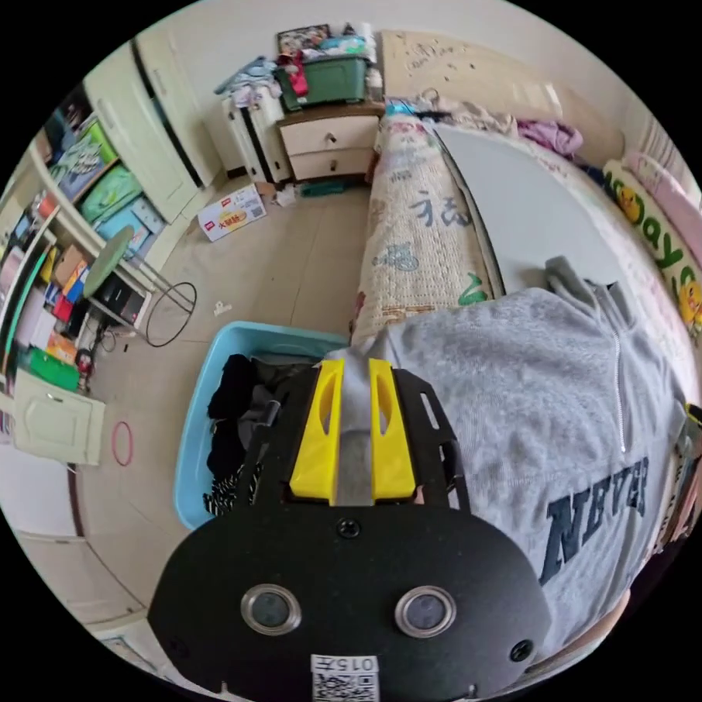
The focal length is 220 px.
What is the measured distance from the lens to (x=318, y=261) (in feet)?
3.06

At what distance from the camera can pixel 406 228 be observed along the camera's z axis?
1.090 feet

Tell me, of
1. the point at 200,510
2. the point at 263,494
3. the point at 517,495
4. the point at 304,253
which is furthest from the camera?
the point at 304,253

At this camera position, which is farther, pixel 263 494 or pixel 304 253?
pixel 304 253

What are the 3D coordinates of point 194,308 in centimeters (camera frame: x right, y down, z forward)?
(-78.9, -21.7, 92.1)

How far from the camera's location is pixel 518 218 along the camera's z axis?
0.30m

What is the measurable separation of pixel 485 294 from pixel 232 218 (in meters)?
1.39

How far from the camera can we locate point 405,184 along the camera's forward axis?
15.14 inches

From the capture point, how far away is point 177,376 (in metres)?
0.79

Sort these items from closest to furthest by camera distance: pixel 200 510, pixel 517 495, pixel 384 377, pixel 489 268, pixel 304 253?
pixel 384 377 < pixel 517 495 < pixel 489 268 < pixel 200 510 < pixel 304 253

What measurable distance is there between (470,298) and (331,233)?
37.03 inches

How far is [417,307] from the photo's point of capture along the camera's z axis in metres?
0.27

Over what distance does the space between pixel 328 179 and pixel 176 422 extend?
4.941 feet

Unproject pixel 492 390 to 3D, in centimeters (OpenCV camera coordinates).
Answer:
(14.6, 4.0, 19.4)

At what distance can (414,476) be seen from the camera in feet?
0.21

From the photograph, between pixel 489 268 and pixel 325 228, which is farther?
pixel 325 228

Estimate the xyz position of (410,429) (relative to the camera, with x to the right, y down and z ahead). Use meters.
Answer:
(0.023, 0.030, 0.078)

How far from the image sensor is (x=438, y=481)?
0.06 m

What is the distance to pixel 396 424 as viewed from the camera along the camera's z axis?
0.08 metres

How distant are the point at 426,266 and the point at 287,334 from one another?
1.086 feet

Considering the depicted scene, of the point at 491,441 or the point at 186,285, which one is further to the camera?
the point at 186,285

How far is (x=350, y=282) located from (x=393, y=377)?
81.9 centimetres

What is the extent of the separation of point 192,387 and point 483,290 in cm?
102.0
